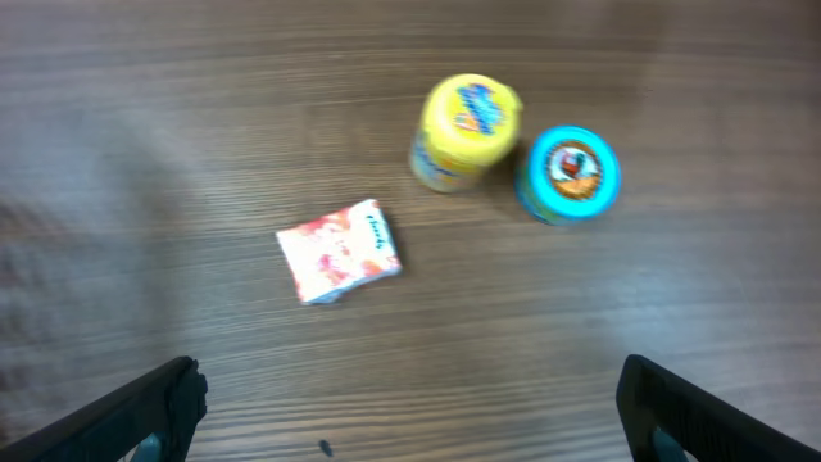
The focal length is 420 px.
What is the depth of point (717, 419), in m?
0.066
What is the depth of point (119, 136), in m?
0.305
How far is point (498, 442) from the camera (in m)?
0.307
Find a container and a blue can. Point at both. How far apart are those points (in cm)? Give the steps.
Container: pixel (468, 126), depth ≈ 24.5 cm
Blue can: pixel (568, 177), depth ≈ 31.6 cm
Offset across the image ≈ 8.9 cm
Depth offset = 31.6 − 24.5 = 7.1 cm
Total distance = √(offset across the image² + depth offset²) = √(8.9² + 7.1²) = 11.4 cm
